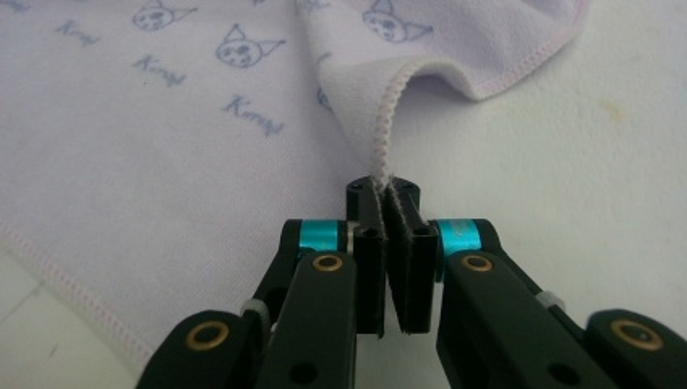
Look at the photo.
Query: Estimate the distance between the camera and the point at (616, 222).
[A] 5.7 centimetres
[B] 11.1 centimetres
[C] 3.0 centimetres
Result: B
Query: What's nearer the camera in this picture, the point at (104, 211) or the point at (452, 362)?
[A] the point at (104, 211)
[B] the point at (452, 362)
Result: B
Query: Assess if the point at (185, 324) is at a larger distance from the camera than the point at (540, 248).
[A] Yes
[B] No
Result: B
Query: How far back from the lens is the point at (657, 159)?
[A] 12.1 centimetres
[B] 6.1 centimetres
Result: A
Query: Could you estimate how far the point at (44, 214) is from the camera?
[A] 4.1 centimetres
[B] 21.3 centimetres
[C] 7.1 centimetres
[D] 12.3 centimetres
Result: D
